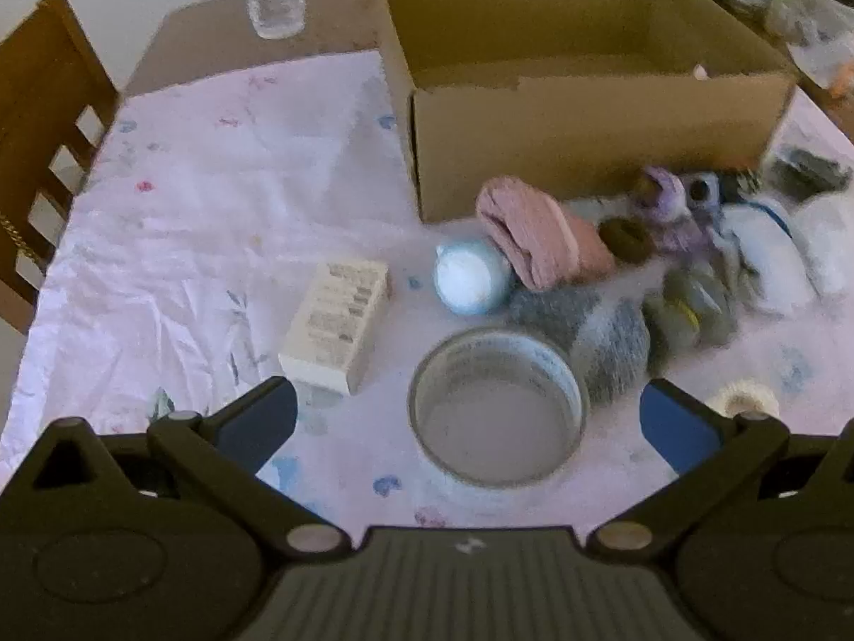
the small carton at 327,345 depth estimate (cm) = 27
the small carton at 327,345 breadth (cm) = 4
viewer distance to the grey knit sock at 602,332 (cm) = 26
